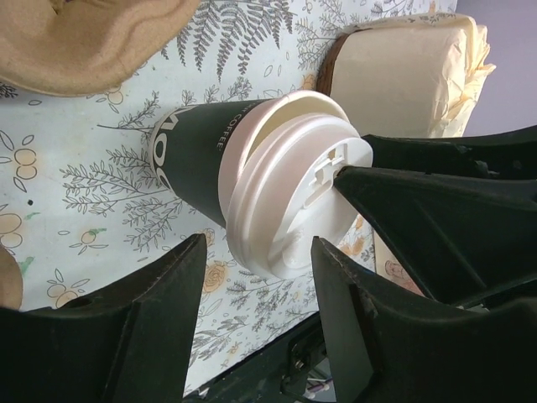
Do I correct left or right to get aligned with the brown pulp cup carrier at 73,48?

Left

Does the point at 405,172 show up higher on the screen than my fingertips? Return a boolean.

True

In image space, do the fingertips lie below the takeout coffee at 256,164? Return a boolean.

True

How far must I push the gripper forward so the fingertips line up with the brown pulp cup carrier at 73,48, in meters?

0.049 meters

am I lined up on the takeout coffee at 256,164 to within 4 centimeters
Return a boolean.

True

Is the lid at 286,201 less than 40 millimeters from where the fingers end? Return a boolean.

True

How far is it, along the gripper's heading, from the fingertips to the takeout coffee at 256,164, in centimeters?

2.2 centimeters

